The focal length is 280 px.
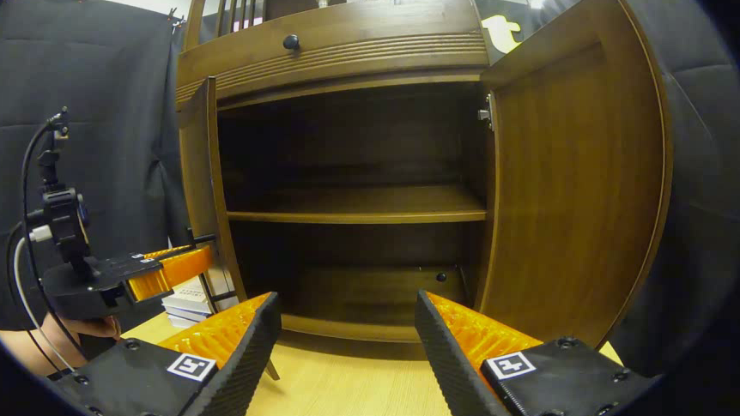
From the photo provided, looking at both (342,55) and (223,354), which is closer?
(223,354)

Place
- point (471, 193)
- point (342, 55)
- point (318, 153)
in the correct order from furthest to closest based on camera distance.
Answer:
1. point (318, 153)
2. point (471, 193)
3. point (342, 55)

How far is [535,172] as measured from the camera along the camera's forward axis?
0.23 meters

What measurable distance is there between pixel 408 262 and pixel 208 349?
80.0 centimetres

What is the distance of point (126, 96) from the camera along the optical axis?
0.71m

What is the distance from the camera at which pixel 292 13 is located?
670mm

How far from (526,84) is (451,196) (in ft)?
1.03

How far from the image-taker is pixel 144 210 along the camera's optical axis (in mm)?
864

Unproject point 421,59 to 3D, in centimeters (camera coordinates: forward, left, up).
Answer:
(31.9, -7.5, 22.5)

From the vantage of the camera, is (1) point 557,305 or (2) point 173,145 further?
(2) point 173,145

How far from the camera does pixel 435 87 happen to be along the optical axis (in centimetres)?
38.0

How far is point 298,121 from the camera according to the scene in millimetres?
751

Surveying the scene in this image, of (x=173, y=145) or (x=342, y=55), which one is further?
(x=173, y=145)

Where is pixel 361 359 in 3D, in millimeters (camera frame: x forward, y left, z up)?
(543, 11, -395)

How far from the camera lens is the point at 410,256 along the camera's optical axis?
2.767 ft

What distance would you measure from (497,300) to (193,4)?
33.88 inches

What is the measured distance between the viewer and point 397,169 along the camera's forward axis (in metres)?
0.76

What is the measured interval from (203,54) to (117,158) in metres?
0.78

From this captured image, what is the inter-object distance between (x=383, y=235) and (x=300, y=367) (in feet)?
1.61

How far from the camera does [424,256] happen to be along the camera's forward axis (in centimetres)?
83.8

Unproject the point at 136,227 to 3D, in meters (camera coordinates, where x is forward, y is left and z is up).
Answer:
(0.829, 0.939, -0.123)

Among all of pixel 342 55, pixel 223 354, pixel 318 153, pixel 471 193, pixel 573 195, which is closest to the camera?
pixel 223 354

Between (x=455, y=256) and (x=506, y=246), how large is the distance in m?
0.53
